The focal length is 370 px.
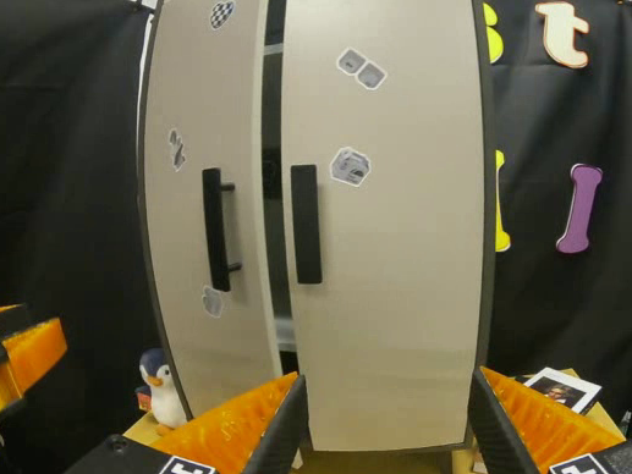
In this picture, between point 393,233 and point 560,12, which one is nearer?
point 393,233

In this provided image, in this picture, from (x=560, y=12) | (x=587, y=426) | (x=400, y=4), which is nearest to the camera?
(x=587, y=426)

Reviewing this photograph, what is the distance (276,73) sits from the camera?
0.442m

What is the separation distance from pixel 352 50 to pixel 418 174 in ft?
0.652

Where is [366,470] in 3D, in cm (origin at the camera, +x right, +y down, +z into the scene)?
(7.2, 49.8, 55.5)

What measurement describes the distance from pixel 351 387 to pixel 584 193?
87.4 centimetres

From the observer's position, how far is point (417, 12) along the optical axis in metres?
0.376

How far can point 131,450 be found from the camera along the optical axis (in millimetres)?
74

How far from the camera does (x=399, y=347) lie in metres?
0.466

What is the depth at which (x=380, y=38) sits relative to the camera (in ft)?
1.292

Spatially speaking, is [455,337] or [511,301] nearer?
[455,337]

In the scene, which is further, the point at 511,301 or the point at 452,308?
the point at 511,301

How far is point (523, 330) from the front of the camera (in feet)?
3.086

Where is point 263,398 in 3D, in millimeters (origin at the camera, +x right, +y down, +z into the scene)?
(-23, 70, 130)

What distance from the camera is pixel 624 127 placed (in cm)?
75.2

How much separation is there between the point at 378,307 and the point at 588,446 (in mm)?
396

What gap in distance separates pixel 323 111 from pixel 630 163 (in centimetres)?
96.5

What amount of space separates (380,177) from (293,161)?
107 mm

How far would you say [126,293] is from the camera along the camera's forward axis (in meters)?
1.076

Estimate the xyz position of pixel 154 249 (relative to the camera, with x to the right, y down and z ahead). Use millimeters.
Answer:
(-248, 19, 522)

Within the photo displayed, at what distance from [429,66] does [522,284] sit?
0.794 m

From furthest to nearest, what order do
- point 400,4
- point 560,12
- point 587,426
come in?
point 560,12, point 400,4, point 587,426

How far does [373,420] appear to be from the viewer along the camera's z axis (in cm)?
49.8
